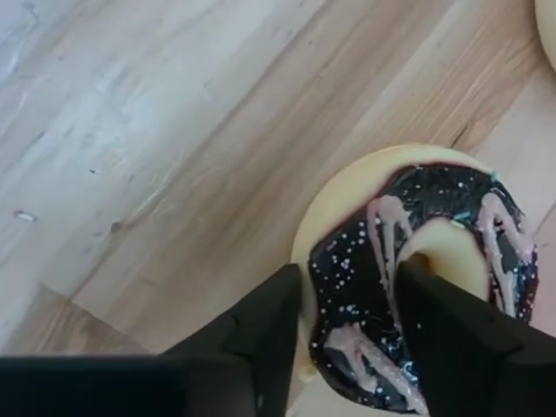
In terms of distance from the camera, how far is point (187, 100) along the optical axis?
0.12m

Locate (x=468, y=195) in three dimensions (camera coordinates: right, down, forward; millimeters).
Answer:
(56, -4, 104)

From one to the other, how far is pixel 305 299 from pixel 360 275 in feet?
0.05

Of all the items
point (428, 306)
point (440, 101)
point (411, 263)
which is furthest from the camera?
point (440, 101)

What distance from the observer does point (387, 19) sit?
0.13m

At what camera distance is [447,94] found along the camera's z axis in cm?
13.3

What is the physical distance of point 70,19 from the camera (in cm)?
10.8

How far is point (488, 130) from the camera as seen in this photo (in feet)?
0.45

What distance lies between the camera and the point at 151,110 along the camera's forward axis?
0.11m

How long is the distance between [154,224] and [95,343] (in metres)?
0.04

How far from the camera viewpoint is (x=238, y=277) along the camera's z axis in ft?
0.40

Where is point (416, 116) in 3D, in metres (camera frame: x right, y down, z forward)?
(0.050, -0.033, 0.131)

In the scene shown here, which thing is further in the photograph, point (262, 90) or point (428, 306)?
point (262, 90)

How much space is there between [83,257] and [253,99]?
67 millimetres

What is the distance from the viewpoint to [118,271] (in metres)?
0.11

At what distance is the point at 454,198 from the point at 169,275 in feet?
0.28

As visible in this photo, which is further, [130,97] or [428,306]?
[130,97]
